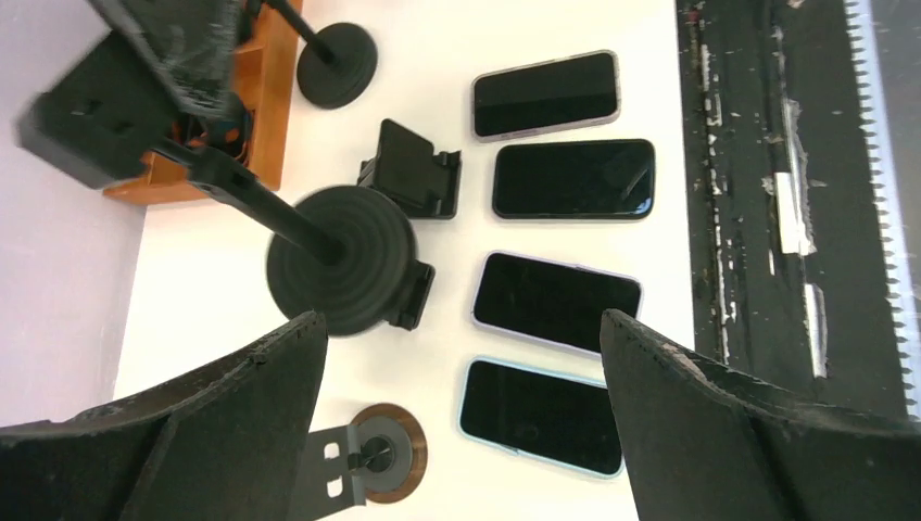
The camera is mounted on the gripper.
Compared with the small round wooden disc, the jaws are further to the right in the image.
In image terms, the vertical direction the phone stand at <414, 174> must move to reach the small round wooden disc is down.
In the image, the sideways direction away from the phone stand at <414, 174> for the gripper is right.
